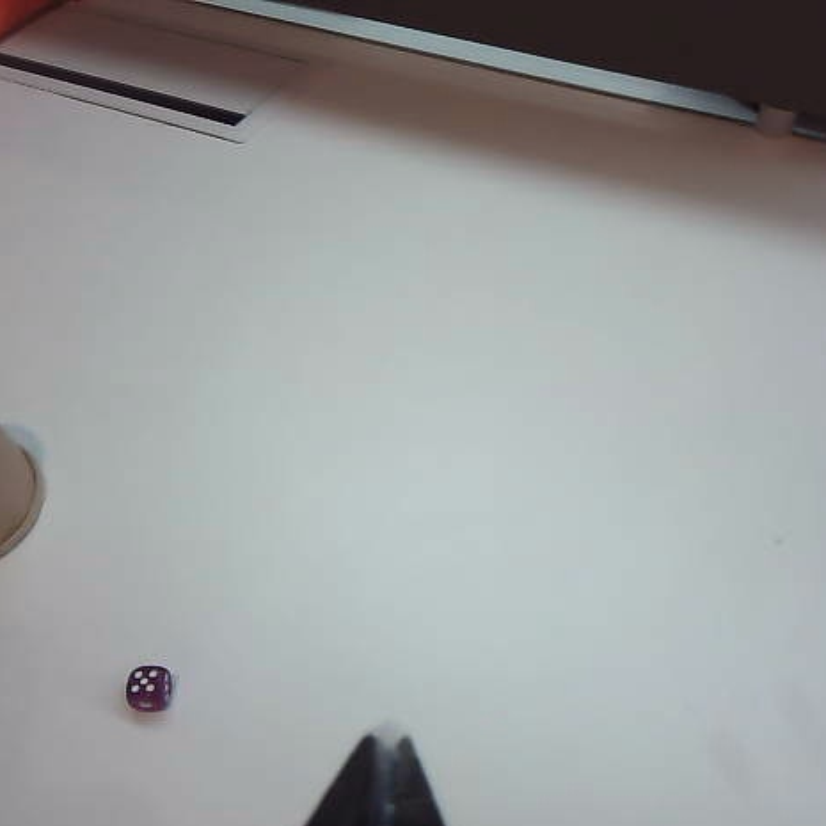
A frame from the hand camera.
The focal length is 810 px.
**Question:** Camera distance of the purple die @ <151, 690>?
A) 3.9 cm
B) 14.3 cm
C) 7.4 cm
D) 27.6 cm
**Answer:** D

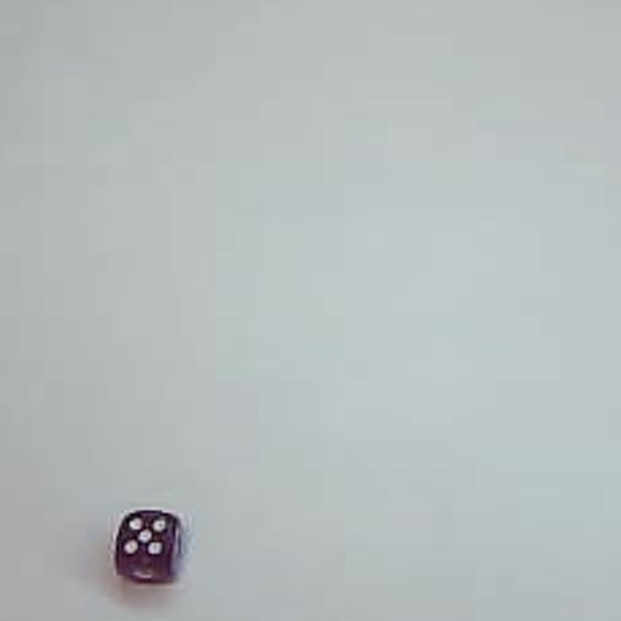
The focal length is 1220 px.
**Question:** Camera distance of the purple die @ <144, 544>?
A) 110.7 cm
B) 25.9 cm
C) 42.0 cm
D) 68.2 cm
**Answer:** B

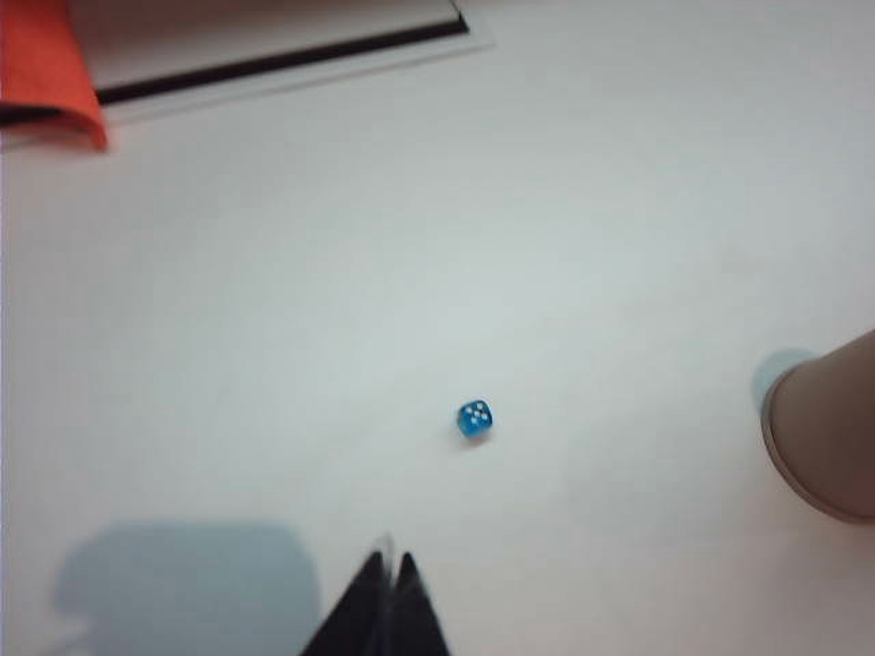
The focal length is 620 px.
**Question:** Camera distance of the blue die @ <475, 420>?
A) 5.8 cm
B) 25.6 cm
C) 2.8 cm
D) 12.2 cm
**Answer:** B

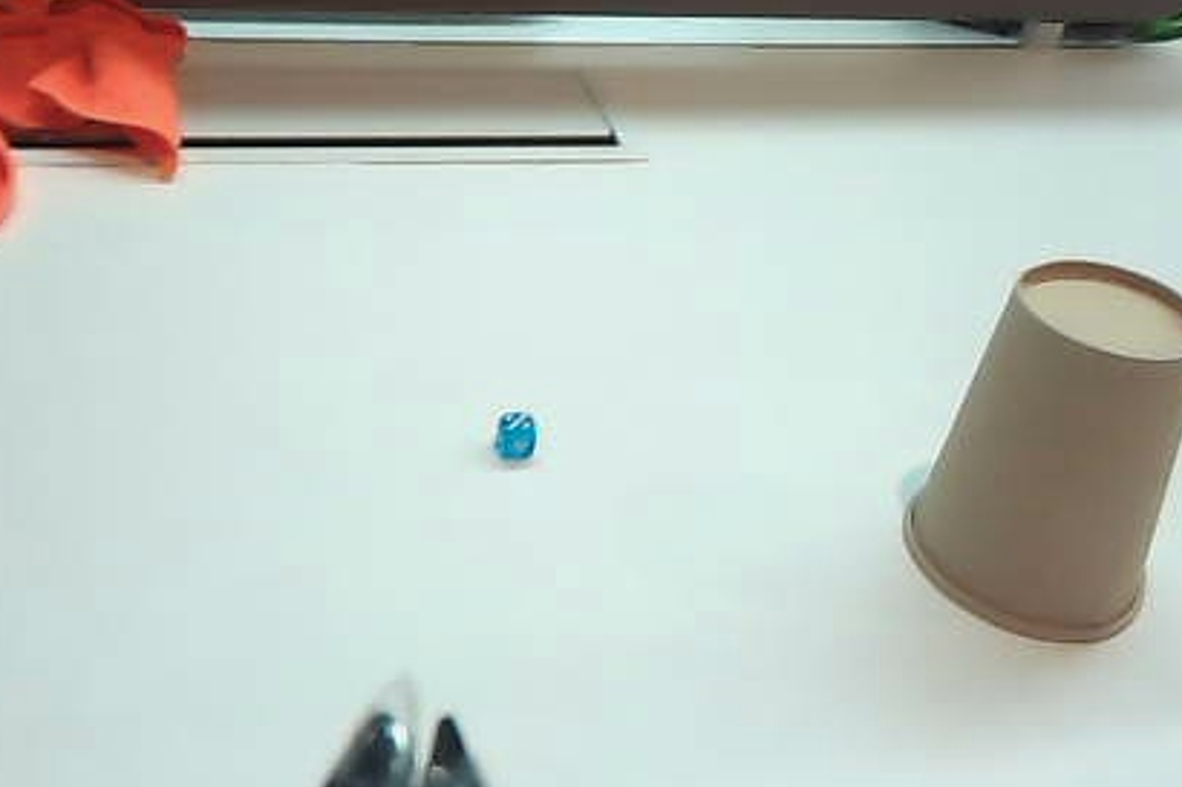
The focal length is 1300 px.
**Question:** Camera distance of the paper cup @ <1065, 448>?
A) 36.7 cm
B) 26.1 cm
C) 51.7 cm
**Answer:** A

